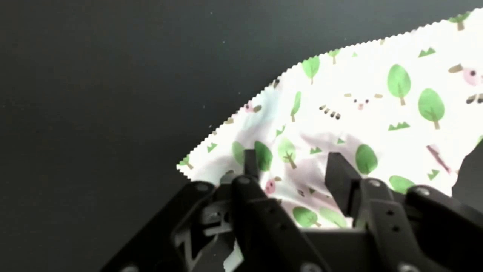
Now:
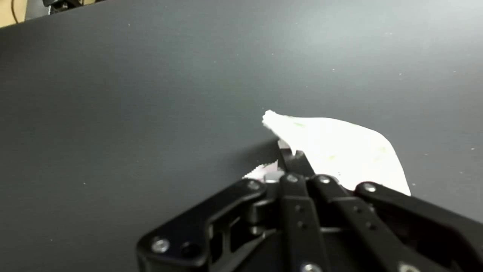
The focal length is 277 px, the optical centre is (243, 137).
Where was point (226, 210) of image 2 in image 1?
on the gripper
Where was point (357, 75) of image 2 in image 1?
out of view
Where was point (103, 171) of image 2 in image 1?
out of view
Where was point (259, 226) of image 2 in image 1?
on the gripper
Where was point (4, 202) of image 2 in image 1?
out of view
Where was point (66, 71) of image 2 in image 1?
out of view
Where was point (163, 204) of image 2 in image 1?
[58, 174]
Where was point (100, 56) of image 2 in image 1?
out of view
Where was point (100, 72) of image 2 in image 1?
out of view
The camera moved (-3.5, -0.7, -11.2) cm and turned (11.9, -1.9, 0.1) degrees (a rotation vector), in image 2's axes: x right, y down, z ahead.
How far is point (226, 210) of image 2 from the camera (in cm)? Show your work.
Same point in image 1: it moves with the camera, so can't triangulate
Estimated depth ~ 10.3 cm
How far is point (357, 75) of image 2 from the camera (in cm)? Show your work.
Same point in image 1: out of view, so can't triangulate
Estimated depth ~ 28.8 cm
